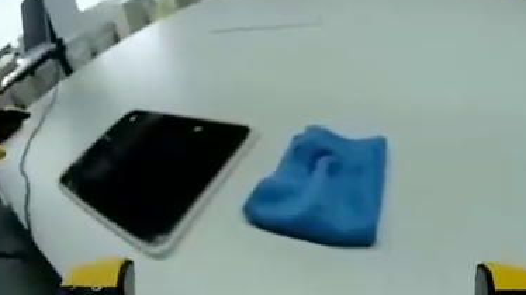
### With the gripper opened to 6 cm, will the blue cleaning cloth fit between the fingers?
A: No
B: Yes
A: No

